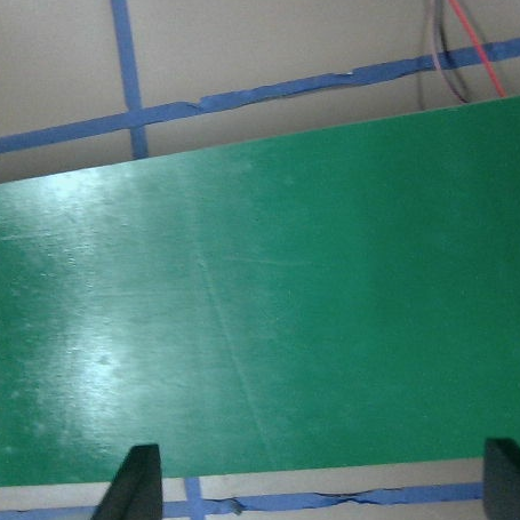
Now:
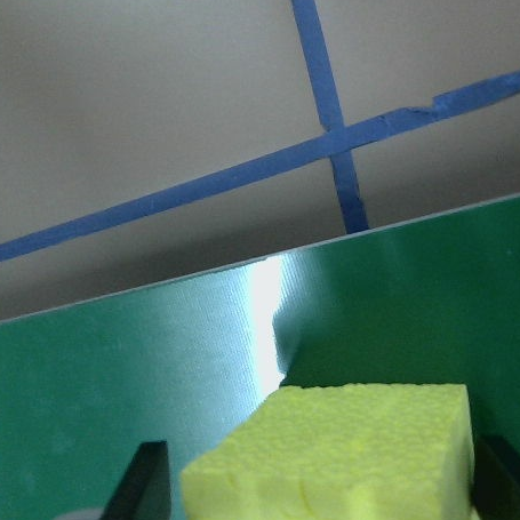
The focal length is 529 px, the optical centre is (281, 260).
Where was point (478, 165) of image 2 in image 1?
hidden
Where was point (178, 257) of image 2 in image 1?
hidden
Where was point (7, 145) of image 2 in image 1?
out of view
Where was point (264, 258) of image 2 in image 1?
[60, 176]
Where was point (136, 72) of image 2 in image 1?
out of view
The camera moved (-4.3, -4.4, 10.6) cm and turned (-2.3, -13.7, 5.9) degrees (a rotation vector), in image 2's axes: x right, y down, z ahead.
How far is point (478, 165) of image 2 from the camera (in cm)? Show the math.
Match in image 1: hidden, so can't triangulate
Depth by eye ~ 20.7 cm
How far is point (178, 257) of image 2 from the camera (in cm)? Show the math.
Match in image 1: hidden, so can't triangulate
Depth by eye ~ 26.3 cm
